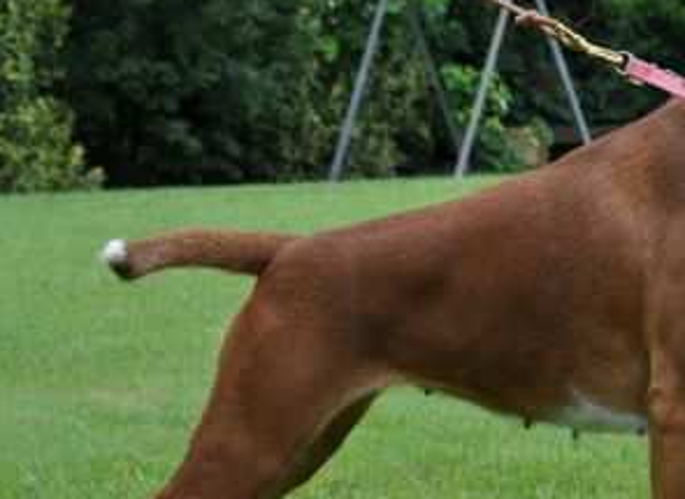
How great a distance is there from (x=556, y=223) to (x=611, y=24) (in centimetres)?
2385

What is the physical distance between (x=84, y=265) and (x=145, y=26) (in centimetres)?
1014

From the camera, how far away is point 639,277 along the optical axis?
14.1 feet

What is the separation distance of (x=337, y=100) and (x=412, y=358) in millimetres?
20447

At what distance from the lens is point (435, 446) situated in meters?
7.06

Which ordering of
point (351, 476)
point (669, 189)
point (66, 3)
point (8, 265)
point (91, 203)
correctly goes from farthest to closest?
1. point (66, 3)
2. point (91, 203)
3. point (8, 265)
4. point (351, 476)
5. point (669, 189)

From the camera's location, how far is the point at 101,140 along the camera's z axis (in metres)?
23.2

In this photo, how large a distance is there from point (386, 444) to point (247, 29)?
15.8 meters

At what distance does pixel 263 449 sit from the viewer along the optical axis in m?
4.36

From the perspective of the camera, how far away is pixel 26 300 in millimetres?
11072

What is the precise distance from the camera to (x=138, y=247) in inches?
178

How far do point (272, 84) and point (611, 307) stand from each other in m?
19.1

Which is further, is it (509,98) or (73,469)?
(509,98)

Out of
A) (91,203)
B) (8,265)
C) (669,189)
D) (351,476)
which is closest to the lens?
(669,189)

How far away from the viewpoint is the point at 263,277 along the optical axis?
4.49m

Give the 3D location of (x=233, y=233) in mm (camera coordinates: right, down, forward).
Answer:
(-251, -37, 4583)

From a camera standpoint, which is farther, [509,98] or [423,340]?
[509,98]

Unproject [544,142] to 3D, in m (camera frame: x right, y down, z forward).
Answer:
(2.67, -1.41, 26.17)

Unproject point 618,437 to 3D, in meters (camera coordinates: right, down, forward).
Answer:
(1.02, 0.69, 7.26)

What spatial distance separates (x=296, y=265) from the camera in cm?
444

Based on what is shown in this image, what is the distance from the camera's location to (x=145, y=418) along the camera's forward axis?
25.2ft

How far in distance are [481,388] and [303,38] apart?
758 inches

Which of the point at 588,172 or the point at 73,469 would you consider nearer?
the point at 588,172
